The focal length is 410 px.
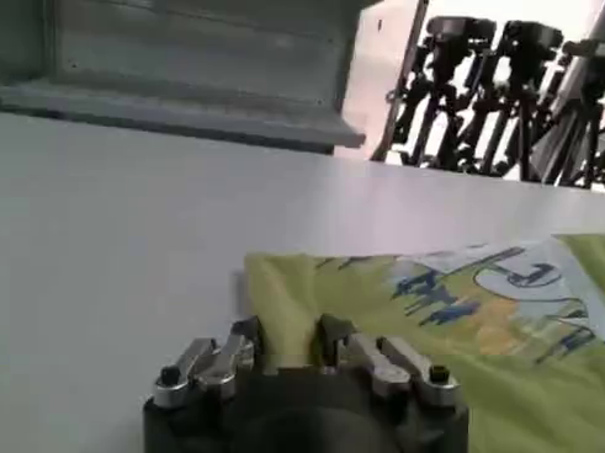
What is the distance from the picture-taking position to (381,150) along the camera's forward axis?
102.1 cm

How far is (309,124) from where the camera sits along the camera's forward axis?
109.5cm

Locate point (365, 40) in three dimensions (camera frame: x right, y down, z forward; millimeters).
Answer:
(203, -613, 1362)

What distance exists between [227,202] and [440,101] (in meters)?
1.060

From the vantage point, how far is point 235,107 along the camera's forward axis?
1.115 metres

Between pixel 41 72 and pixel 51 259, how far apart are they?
114.6 cm

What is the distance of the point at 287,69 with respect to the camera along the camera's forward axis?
1.334 metres

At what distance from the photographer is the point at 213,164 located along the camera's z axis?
0.471 meters

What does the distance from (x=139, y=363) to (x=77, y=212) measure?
0.567 feet

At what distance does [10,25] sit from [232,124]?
597 millimetres

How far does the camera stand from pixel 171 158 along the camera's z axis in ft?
1.515

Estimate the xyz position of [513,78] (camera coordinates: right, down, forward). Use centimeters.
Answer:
(64.7, -45.9, 131.6)

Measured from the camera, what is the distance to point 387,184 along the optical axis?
20.65 inches

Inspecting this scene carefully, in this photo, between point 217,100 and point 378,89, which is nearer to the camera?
point 217,100

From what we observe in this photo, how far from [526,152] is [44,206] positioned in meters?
1.485

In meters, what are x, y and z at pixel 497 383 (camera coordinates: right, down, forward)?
(0.096, 0.078, 0.208)

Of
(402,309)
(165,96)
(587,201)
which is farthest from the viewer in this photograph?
(165,96)

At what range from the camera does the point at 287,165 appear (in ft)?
1.701

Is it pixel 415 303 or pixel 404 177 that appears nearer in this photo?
pixel 415 303

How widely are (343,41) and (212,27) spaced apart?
418mm

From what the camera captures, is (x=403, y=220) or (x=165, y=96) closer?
(x=403, y=220)

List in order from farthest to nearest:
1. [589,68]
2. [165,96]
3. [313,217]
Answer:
[589,68] > [165,96] > [313,217]

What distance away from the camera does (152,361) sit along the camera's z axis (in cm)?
18.9
